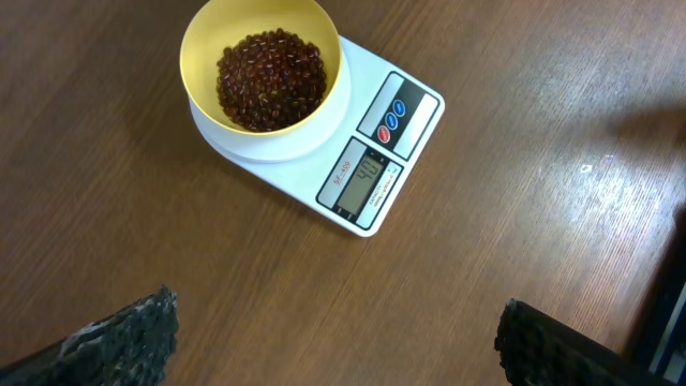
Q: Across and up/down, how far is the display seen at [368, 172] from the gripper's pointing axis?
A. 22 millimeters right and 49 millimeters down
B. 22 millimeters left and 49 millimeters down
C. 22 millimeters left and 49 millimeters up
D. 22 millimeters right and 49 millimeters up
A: A
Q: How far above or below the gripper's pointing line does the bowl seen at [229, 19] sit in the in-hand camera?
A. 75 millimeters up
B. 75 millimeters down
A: A
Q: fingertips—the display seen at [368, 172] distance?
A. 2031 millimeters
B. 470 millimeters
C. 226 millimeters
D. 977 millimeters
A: C
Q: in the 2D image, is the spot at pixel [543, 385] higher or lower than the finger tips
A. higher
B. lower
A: B
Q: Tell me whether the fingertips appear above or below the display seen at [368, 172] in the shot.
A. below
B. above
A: A
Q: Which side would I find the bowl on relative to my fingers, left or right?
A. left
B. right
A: A
